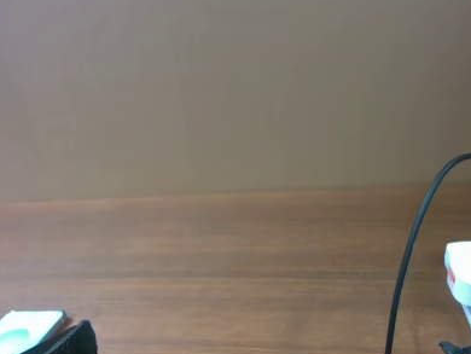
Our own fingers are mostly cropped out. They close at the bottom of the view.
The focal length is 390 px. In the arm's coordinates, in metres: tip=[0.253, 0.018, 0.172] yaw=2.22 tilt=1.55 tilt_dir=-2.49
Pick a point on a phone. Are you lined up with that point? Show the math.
Phone: at (21, 329)
Where the gripper would land, going straight down: below the image
Gap right in the image ≈ -0.272 m
Gap up in the image ≈ 0.211 m
Image right, in the arm's axes = (cos(yaw), sin(yaw)) = (cos(2.22), sin(2.22)) = (-0.605, 0.797)
Image up, in the arm's axes = (-sin(yaw), cos(yaw)) = (-0.797, -0.605)
Move = gap right × image right + gap up × image up = -0.272 × (-0.605, 0.797) + 0.211 × (-0.797, -0.605) = (-0.004, -0.344) m
Target = tip + move = (0.253, 0.018) + (-0.004, -0.344) = (0.249, -0.326) m
Distance to move = √((-0.004)² + (-0.344)²) = 0.344 m
Lined up (within 0.02 m)? 0.344 ≥ 0.02, so no
